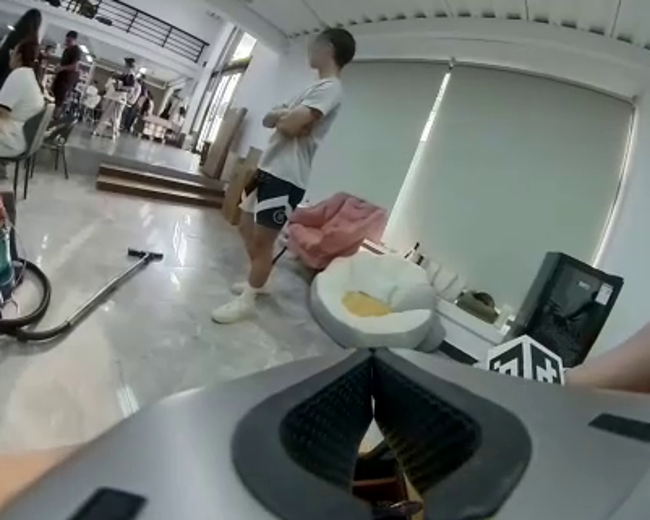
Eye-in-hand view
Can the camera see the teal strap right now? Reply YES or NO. NO
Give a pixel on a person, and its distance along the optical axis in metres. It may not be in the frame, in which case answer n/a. (x=294, y=162), 1.28 metres
